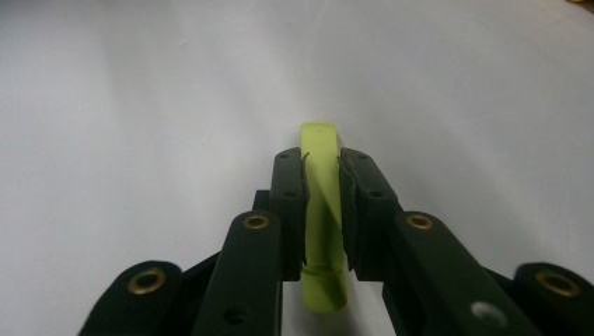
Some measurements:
1. Checking: how far is the small yellow-green strip at x=320, y=147 from my camera right now in inches? Digits only.
3.8
2. Give the depth of pixel x=121, y=84 relative to the camera. (Unit: inches) Digits only.
5.3
3. Camera distance of pixel x=192, y=73 in inches? Digits only.
5.4
4. Which is closer to where the photo was taken from, pixel x=77, y=233 or pixel x=95, y=25?
pixel x=77, y=233
5. Distance of pixel x=251, y=149 from the lens in inches? Digits only.
4.7
6. How far is pixel x=568, y=164 from where the picture was taken in inches? Digits only.
4.6
